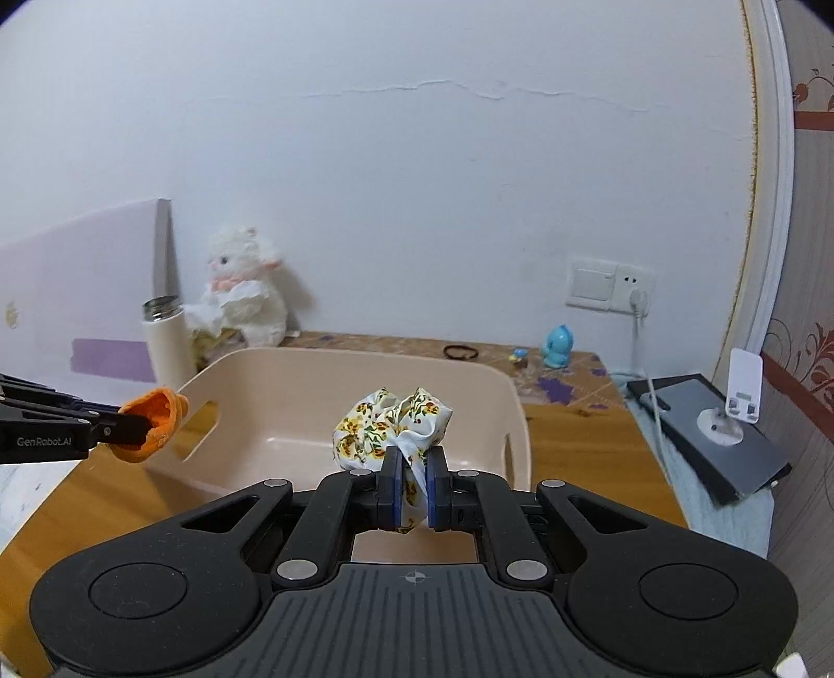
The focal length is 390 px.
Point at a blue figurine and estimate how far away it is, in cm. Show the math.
Location: (557, 347)
Opposite edges: (552, 368), (562, 324)
Size in the image = √((562 − 552)² + (368 − 324)²) = 45 px
Actual size ≈ 7.5 cm
Depth = focal length × actual size ÷ size in the image = 390 × 7.5 ÷ 45 = 65.0 cm
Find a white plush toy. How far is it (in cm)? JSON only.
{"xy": [241, 298], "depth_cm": 56.4}
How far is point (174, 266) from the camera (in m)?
0.68
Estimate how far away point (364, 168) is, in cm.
57.9
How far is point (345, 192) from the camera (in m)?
0.60
